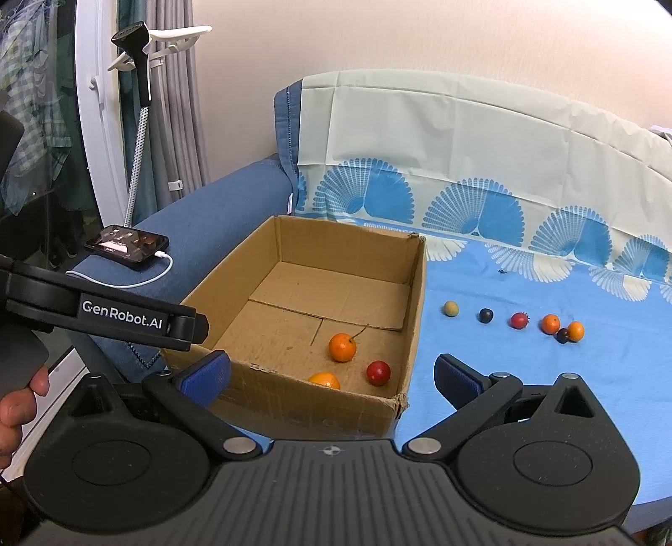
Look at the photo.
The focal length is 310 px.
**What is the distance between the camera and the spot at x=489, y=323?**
It's about 51.5 centimetres away.

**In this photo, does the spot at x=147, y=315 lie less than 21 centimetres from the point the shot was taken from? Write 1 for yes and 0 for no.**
1

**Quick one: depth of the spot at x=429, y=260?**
About 68.3 centimetres.

